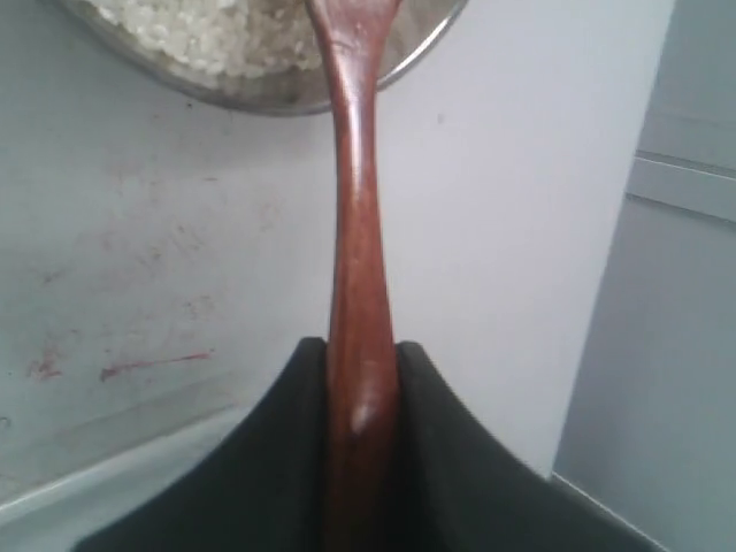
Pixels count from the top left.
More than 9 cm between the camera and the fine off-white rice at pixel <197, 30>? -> Yes
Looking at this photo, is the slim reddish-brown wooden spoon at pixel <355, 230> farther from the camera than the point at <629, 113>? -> No
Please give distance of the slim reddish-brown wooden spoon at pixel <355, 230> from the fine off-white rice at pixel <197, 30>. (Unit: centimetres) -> 6.6
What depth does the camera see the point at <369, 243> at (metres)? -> 0.104
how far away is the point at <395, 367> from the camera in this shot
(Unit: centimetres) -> 10.0
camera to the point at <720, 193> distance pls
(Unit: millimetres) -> 738
